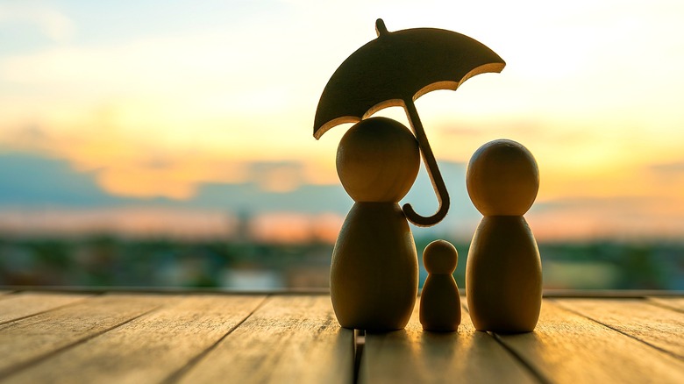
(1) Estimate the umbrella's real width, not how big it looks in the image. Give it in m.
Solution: Approximately 0.05 m.
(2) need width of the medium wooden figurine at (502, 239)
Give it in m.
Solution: Approximately 0.02 m.
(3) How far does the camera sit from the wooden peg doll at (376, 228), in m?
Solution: Approximately 0.27 m.
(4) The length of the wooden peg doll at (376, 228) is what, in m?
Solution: Approximately 0.06 m.
